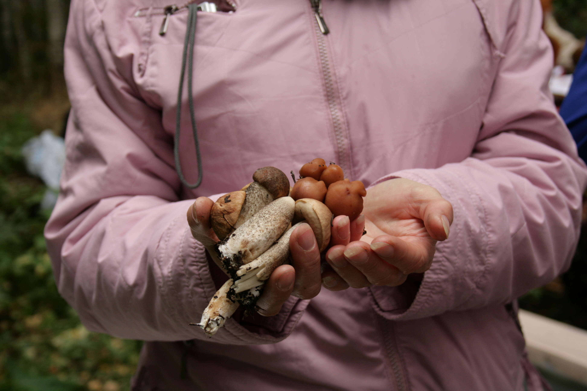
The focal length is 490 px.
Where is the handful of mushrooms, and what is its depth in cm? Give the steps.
Position in the image: (270, 229)
Opposite edges: (191, 324), (337, 166)
Span in pixels = √((337 − 191)² + (324 − 166)²) = 215 px
True span ≈ 16.7 cm
Depth = focal length × true span ÷ span in pixels = 490 × 16.7 ÷ 215 = 38.1 cm
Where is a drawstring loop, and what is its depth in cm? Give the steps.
Position in the image: (191, 98)
Opposite edges: (187, 186), (189, 5)
Span in pixels = √((189 − 187)² + (186 − 5)²) = 181 px
True span ≈ 17.8 cm
Depth = focal length × true span ÷ span in pixels = 490 × 17.8 ÷ 181 = 48.2 cm
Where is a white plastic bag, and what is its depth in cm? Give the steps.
Position in the image: (46, 163)
Opposite edges: (43, 131), (51, 208)
Span in pixels = √((51 − 43)² + (208 − 131)²) = 77 px
True span ≈ 25.1 cm
Depth = focal length × true span ÷ span in pixels = 490 × 25.1 ÷ 77 = 159.7 cm
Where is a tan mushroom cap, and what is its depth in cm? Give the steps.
Position in the image: (315, 219)
Opposite edges: (303, 198), (329, 242)
Span in pixels = √((329 − 303)² + (242 − 198)²) = 51 px
True span ≈ 3.9 cm
Depth = focal length × true span ÷ span in pixels = 490 × 3.9 ÷ 51 = 37.5 cm
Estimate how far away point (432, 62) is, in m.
0.495
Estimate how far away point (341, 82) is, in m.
0.489
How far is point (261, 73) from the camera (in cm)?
48.5
